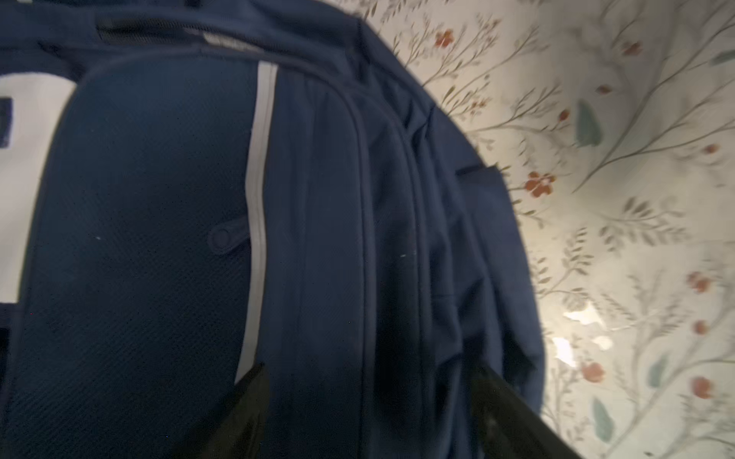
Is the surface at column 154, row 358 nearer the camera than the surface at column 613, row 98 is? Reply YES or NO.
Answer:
YES.
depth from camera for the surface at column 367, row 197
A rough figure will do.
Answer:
About 0.11 meters.
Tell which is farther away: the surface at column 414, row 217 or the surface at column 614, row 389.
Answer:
The surface at column 614, row 389.
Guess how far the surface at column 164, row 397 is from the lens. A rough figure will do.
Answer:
About 0.11 meters.
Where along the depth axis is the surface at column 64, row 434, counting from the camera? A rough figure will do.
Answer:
About 0.11 meters.
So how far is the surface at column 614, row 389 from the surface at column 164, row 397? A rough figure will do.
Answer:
About 0.24 meters.
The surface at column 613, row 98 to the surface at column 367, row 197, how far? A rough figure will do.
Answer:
About 0.20 meters.
